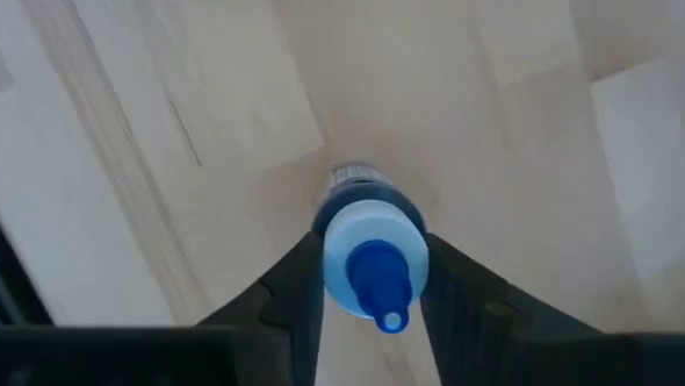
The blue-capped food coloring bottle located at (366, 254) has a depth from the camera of 9 centimetres.
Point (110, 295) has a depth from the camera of 22 centimetres.
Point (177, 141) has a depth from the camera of 20 centimetres.
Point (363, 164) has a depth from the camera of 20 centimetres.
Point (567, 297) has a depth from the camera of 22 centimetres.
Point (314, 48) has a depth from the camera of 20 centimetres.
